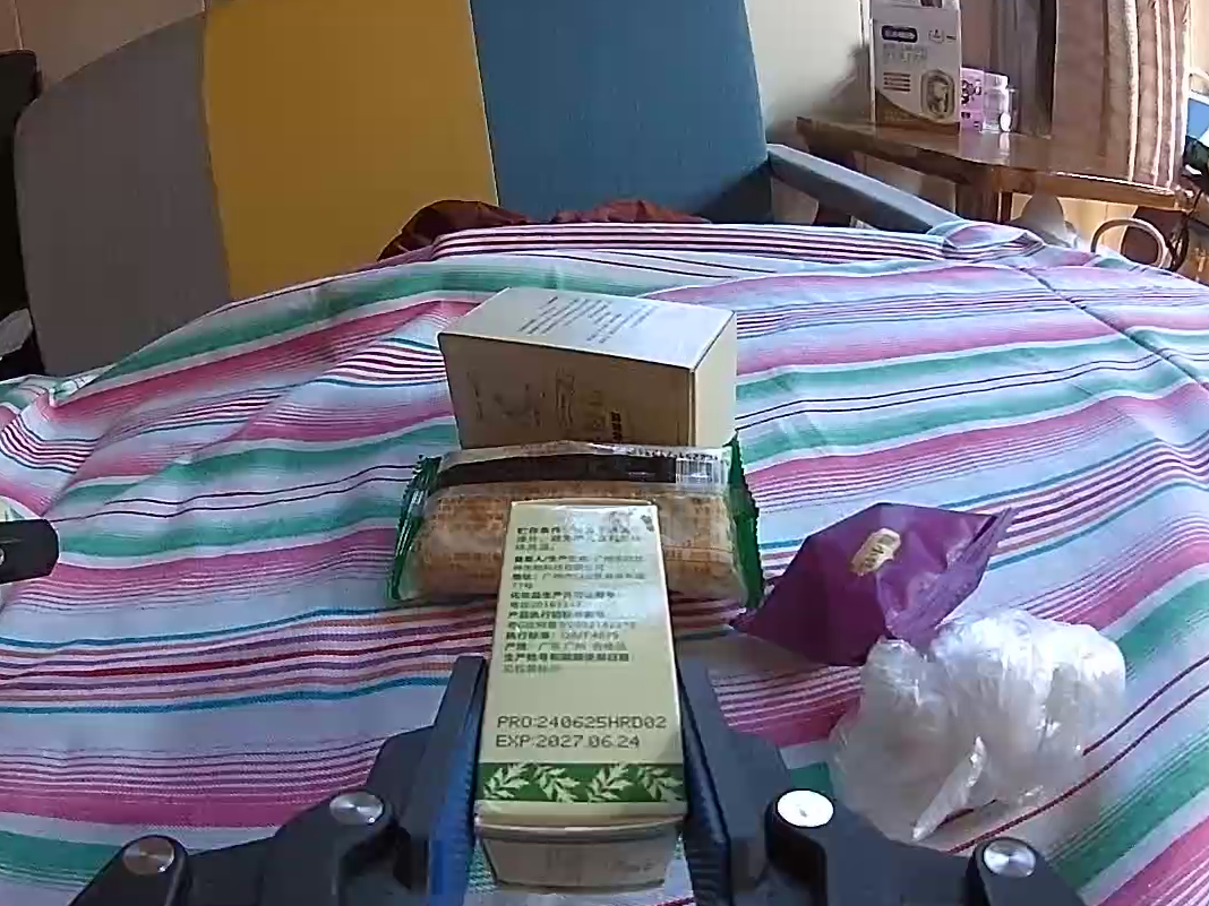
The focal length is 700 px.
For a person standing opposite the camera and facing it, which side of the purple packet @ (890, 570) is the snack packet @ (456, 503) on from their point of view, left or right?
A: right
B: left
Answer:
A
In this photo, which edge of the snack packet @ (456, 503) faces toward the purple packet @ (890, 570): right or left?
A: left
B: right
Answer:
B
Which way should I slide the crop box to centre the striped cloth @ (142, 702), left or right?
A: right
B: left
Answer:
B
